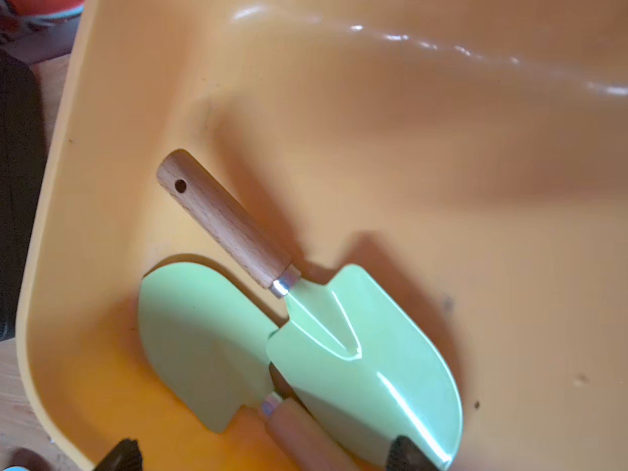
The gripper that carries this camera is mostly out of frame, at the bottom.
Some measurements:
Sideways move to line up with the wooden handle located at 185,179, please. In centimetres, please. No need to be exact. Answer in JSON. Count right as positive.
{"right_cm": -4}
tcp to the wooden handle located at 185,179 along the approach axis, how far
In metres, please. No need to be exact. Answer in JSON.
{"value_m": 0.11}
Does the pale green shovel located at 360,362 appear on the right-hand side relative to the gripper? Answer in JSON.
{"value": true}
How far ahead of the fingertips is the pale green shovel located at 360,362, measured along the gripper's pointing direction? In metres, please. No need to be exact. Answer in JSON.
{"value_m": 0.07}
